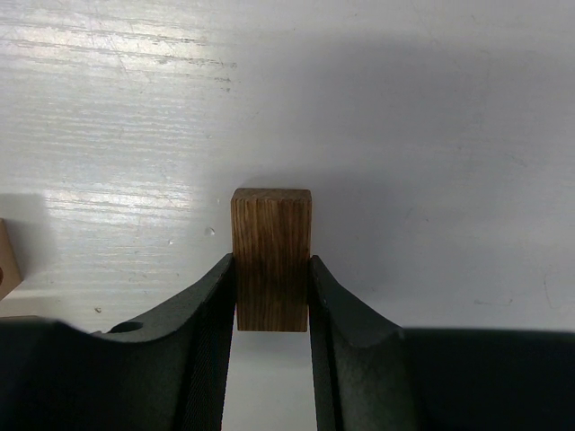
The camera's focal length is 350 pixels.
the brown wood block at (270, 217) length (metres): 0.057
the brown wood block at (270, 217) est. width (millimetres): 28
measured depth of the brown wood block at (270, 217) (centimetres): 12.7
